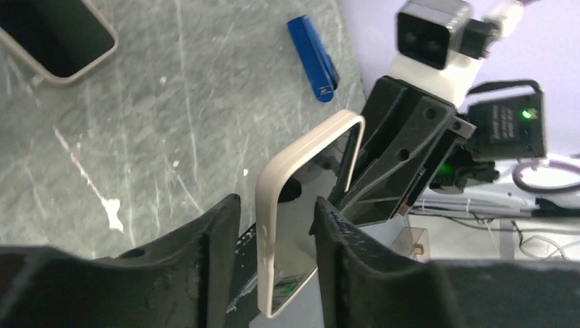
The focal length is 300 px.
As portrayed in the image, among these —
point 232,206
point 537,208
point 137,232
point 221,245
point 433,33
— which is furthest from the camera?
point 537,208

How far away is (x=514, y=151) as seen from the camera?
245mm

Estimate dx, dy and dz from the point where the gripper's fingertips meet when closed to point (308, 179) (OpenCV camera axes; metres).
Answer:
(0.015, -0.011, -0.003)

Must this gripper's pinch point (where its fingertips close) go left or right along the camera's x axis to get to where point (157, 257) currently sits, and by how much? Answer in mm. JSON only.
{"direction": "left", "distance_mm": 25}

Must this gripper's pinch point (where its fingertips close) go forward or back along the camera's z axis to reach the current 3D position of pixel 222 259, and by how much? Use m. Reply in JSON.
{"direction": "back", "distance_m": 0.051}

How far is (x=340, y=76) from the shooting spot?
24.97 inches

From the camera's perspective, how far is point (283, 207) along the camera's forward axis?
13.6 centimetres

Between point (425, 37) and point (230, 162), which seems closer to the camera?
point (425, 37)

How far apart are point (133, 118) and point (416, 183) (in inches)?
10.96

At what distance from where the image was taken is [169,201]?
0.332 m

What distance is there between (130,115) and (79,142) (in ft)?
0.177

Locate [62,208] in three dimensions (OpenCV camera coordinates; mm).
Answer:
(-199, 37, 256)

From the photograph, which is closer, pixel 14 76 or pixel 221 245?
pixel 221 245

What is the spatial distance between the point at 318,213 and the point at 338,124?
47 millimetres

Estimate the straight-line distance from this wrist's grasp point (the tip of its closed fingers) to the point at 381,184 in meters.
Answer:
0.102

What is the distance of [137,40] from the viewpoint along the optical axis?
30.8cm

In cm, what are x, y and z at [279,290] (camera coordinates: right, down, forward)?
(-0.6, 8.1, 19.3)

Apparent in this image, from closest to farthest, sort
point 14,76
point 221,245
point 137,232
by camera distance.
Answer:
point 221,245
point 14,76
point 137,232

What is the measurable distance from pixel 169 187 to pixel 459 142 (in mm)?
289

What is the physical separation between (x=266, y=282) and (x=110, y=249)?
0.195 m

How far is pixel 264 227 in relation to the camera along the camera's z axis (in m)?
0.133

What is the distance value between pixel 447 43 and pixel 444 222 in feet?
2.579

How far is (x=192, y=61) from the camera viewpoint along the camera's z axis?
358 mm

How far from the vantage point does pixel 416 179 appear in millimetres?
228

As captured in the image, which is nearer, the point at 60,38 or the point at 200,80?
the point at 60,38

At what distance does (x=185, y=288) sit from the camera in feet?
0.209

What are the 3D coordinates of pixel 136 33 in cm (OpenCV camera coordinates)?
(-16.0, -13.9, 30.7)
